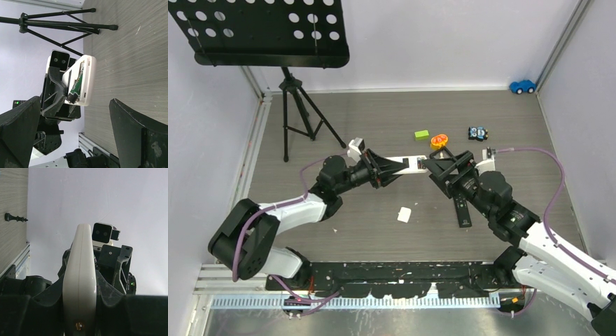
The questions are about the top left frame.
**Question:** Camera-to-green-printed battery @ [77, 82] range (inches)? Digits only.
**Answer:** 6.5

